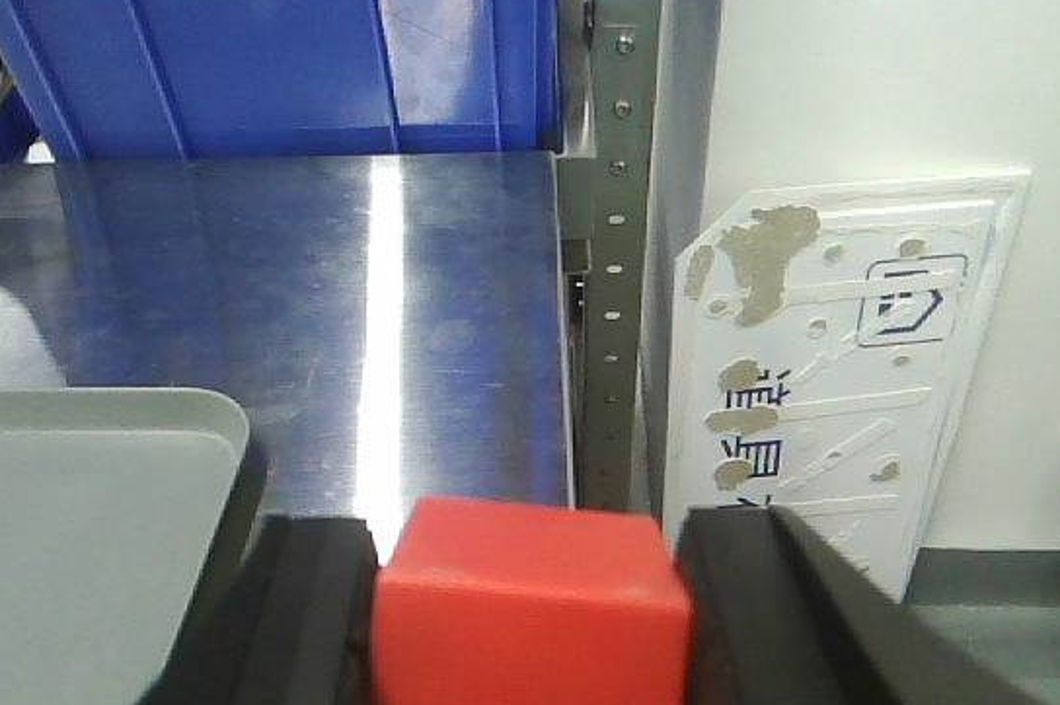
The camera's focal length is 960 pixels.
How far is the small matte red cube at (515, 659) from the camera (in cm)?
9.4
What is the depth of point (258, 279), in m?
0.504
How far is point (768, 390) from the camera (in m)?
0.982
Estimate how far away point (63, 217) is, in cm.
56.0
